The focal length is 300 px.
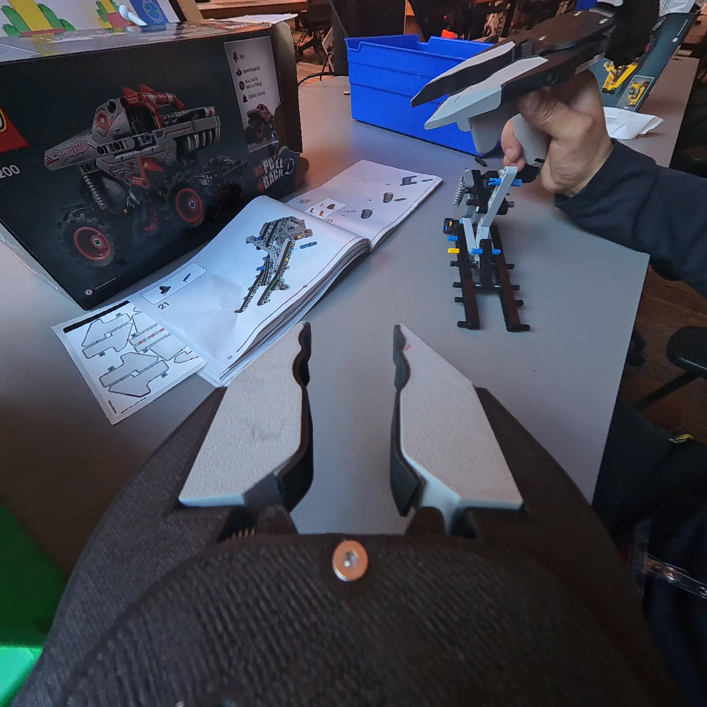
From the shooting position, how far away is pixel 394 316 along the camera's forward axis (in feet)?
0.810

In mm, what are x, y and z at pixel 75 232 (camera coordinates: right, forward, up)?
(-199, 213, 87)

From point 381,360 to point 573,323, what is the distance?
0.544 feet

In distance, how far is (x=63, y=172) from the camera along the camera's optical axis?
0.637 ft

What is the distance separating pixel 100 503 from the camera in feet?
0.515

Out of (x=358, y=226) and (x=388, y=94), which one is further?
(x=388, y=94)

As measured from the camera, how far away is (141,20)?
0.306 m

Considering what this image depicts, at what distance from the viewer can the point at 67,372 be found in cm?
20.6

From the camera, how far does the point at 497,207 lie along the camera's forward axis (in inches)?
9.61

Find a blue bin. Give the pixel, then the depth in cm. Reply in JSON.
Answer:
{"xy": [386, 80], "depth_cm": 46.9}

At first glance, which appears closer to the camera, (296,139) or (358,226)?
(358,226)

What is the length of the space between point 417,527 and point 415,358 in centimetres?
5.8

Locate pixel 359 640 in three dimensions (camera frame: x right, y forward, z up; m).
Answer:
(0.001, 0.042, -0.040)

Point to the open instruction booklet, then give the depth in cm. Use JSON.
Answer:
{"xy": [291, 260], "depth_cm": 26.3}

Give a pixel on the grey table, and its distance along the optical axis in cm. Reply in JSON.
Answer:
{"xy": [382, 298], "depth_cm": 26.0}

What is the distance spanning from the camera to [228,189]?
299 mm

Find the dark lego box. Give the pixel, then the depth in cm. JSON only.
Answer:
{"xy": [126, 160], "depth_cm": 21.9}

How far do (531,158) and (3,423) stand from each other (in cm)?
49.5

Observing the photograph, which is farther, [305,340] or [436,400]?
[305,340]

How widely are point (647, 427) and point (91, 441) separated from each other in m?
0.552

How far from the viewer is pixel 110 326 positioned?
232 mm

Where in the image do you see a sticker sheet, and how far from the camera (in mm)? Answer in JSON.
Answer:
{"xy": [126, 355], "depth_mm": 216}
